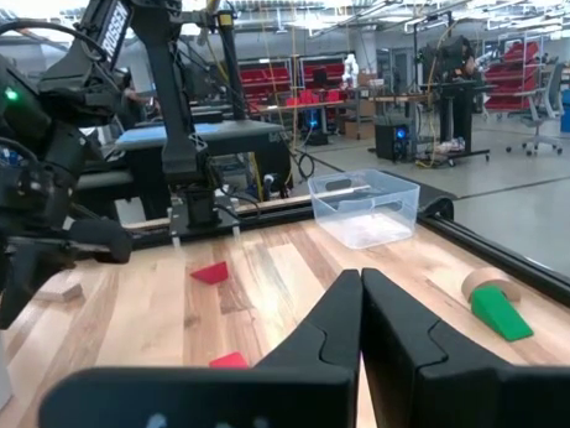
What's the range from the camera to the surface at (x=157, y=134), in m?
Approx. 1.221m.
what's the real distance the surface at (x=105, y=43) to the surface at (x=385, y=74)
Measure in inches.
Approx. 190.8in.
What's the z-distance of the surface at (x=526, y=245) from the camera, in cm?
Approx. 247.4cm.
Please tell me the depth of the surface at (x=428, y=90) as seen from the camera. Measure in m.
Approx. 4.494m.
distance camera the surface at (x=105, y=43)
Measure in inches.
Approx. 19.7in.
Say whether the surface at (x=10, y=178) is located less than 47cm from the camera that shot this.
Yes.
